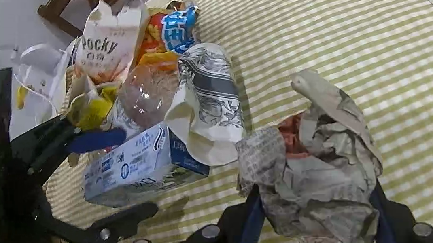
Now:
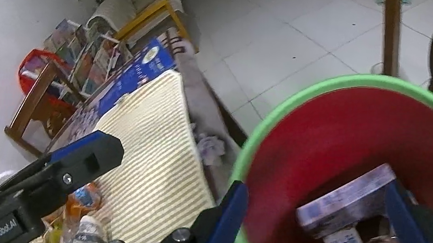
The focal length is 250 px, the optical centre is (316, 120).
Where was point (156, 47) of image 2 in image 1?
out of view
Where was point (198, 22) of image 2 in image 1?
out of view
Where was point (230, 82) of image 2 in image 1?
out of view
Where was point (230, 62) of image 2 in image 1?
out of view
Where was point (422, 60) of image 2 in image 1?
out of view
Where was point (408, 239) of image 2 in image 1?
on the gripper
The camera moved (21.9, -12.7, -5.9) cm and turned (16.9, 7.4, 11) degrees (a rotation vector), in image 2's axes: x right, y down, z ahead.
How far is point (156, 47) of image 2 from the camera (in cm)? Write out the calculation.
In image 1: out of view, so can't triangulate
Estimated depth ≈ 53.9 cm
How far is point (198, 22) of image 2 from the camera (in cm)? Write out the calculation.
In image 1: out of view, so can't triangulate
Estimated depth ≈ 234.9 cm
